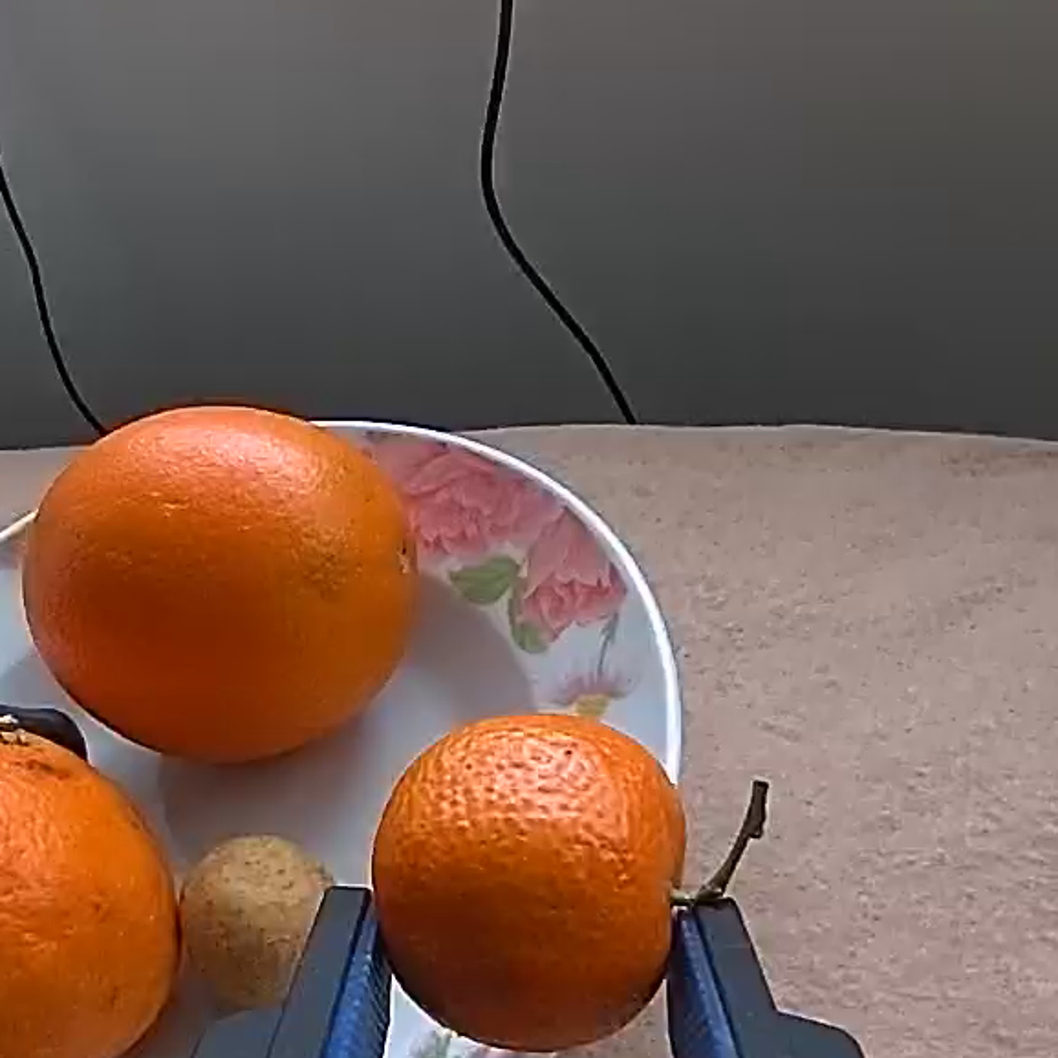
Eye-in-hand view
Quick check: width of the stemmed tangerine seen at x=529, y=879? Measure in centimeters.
Around 3.0 cm.

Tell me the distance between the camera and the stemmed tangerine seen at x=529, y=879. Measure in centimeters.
Around 10.4 cm.

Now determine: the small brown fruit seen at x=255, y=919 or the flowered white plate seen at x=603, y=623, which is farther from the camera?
The flowered white plate.

